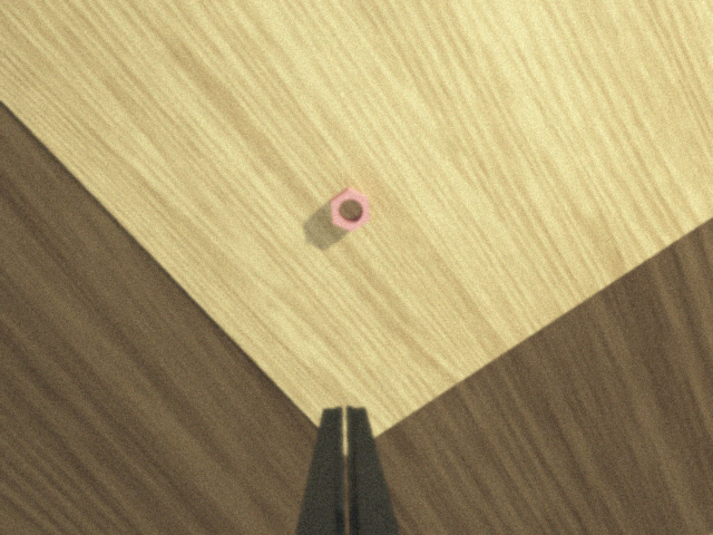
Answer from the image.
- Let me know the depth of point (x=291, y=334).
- In camera coordinates, point (x=291, y=334) has a depth of 23.9 centimeters.
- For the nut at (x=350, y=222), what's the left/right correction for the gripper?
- Measured left/right from the fingertips, the nut at (x=350, y=222) sits 0.4 centimeters right.
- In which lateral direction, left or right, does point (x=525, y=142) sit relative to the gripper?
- For alignment with point (x=525, y=142), the direction of travel is right.
